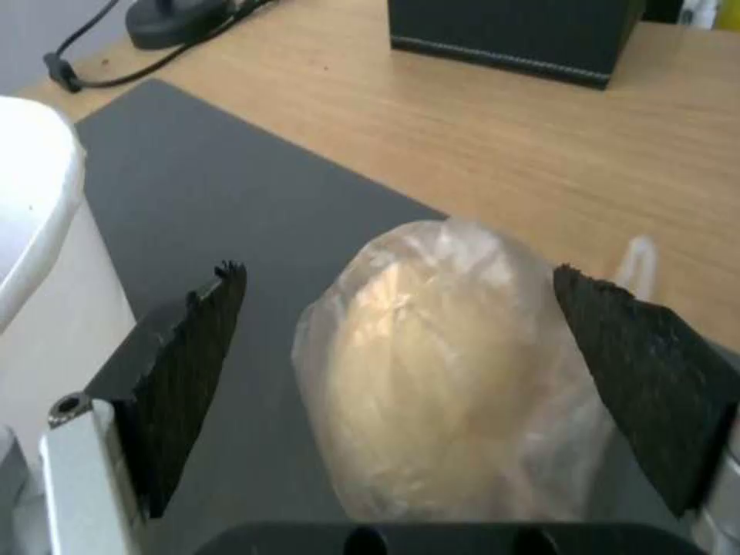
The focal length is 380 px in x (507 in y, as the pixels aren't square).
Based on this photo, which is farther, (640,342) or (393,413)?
(393,413)

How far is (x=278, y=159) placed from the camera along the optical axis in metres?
0.284

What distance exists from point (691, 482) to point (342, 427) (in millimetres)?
87

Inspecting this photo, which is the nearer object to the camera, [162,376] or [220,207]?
[162,376]

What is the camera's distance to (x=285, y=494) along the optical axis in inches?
6.06

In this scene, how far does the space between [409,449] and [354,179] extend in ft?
0.561

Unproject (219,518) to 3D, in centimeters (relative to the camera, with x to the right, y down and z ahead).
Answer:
(-6.2, 7.4, 15.3)

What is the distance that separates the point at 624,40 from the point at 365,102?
0.201 m

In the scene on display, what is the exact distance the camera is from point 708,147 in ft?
0.725

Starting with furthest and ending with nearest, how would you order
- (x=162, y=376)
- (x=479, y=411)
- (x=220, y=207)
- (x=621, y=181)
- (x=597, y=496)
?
(x=220, y=207), (x=621, y=181), (x=597, y=496), (x=479, y=411), (x=162, y=376)

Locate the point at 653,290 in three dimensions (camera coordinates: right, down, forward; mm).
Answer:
(132, 4, 175)

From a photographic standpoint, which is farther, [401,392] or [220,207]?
[220,207]

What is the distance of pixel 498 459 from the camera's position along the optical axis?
0.367 ft

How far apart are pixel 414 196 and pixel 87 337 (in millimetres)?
175

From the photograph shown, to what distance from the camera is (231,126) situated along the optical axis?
0.325 meters

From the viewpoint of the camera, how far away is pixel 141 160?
31.9 centimetres

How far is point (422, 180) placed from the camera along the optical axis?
9.66 inches

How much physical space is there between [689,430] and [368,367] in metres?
0.077

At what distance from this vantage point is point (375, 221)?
0.230 metres

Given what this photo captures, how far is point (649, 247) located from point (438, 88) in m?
0.181

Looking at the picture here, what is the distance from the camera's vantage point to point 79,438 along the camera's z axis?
0.213 ft

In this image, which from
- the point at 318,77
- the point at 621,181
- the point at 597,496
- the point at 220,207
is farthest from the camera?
the point at 318,77

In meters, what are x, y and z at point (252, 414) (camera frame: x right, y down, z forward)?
(-0.056, 0.048, 0.176)
